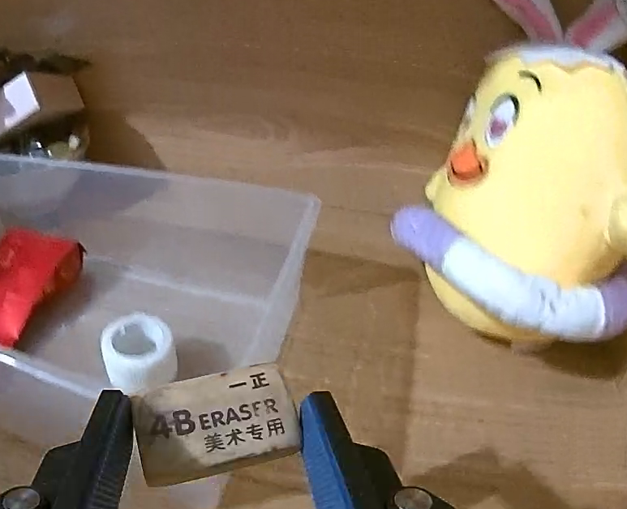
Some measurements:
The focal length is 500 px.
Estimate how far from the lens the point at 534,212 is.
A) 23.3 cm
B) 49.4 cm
A)
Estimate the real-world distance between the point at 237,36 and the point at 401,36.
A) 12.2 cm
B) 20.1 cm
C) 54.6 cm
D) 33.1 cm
A)
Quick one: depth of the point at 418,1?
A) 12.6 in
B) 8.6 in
A)
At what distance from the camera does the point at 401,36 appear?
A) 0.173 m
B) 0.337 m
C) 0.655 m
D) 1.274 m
B)
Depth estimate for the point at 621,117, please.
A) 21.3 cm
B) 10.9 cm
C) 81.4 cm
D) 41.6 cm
A)
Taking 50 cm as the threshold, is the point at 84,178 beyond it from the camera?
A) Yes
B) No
B)
